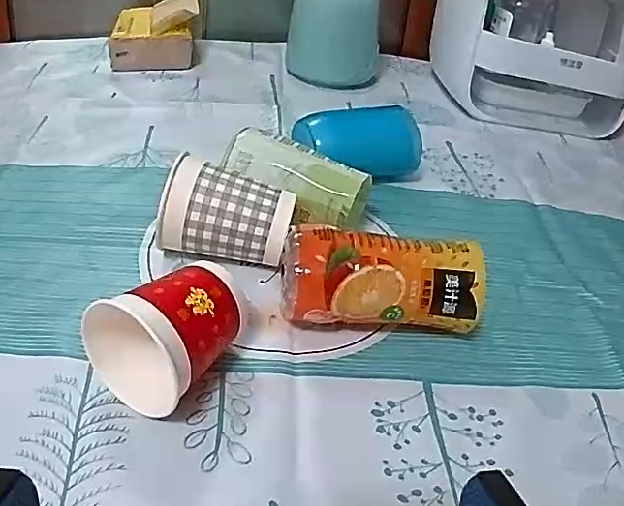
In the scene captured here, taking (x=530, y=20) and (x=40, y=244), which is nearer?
(x=40, y=244)

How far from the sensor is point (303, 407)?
1.117ft

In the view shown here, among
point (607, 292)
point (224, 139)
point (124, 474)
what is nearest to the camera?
point (124, 474)

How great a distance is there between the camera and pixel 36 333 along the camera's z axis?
354 millimetres

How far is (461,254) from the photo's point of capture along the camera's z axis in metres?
0.38

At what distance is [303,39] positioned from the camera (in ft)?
2.27

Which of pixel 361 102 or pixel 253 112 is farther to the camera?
pixel 361 102

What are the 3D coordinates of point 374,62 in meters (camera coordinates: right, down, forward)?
(0.082, -0.240, 0.721)

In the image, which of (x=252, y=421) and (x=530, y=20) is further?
(x=530, y=20)

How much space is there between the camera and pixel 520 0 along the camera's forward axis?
0.61 meters

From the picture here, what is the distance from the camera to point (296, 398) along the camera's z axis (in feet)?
1.13

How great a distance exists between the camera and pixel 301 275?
35.7 centimetres

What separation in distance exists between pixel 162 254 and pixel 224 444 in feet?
0.56

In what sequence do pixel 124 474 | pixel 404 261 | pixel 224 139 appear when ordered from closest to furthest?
1. pixel 124 474
2. pixel 404 261
3. pixel 224 139

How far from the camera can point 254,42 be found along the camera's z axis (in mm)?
824

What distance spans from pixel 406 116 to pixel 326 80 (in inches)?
8.28

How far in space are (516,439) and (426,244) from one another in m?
0.14

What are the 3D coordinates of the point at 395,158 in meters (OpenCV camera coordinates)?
(0.075, -0.085, 0.524)

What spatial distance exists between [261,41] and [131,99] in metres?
0.31

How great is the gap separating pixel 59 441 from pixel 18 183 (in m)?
0.28

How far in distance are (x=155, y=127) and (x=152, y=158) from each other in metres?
0.06

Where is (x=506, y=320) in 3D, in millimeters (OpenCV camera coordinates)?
(145, 48, 427)

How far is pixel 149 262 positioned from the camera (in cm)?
42.3
